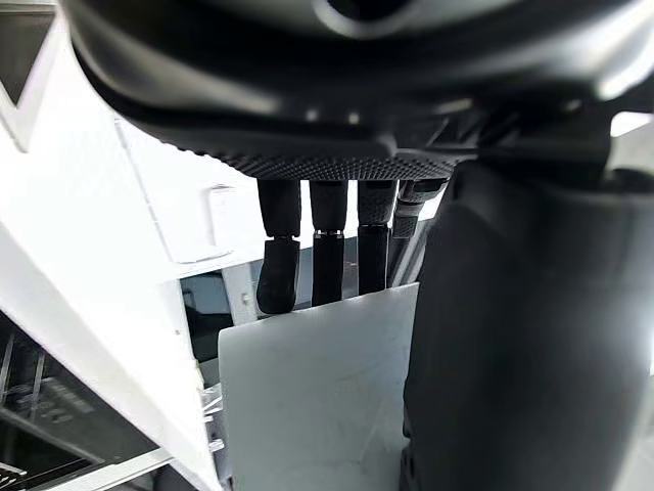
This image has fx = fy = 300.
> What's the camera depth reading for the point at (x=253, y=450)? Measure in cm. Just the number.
8.4
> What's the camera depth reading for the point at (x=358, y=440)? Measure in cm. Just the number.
8.5
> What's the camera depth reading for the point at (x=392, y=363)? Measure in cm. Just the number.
9.5
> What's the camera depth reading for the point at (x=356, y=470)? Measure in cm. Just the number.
8.0
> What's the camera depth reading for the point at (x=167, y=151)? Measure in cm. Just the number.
69.1
